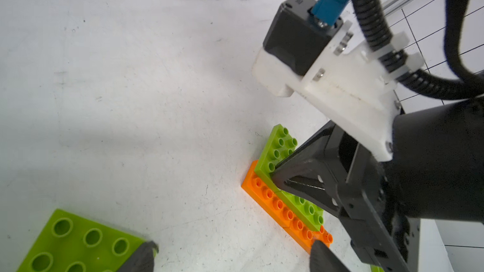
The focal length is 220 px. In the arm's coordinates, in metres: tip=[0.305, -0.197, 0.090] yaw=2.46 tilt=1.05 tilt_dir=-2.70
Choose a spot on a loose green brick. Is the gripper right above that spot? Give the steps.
Loose green brick: at (72, 250)
Going straight down, the gripper lands at: (157, 242)
Offset right in the picture ≈ -0.050 m
Offset up in the picture ≈ -0.002 m
Picture right, in the arm's axes = (cos(yaw), sin(yaw)) = (cos(2.46), sin(2.46)) = (-0.777, 0.630)
Picture up, in the arm's axes = (-sin(yaw), cos(yaw)) = (-0.630, -0.777)
Move = offset right * picture right + offset up * picture up = -0.050 * (-0.777, 0.630) + (-0.002) * (-0.630, -0.777) = (0.040, -0.030) m
New position = tip + move = (0.305, -0.197) + (0.040, -0.030) = (0.345, -0.227) m
Length of the move = sqrt(0.040^2 + (-0.030)^2) = 0.050 m
Lined up (within 0.02 m)? 0.050 >= 0.02, so no
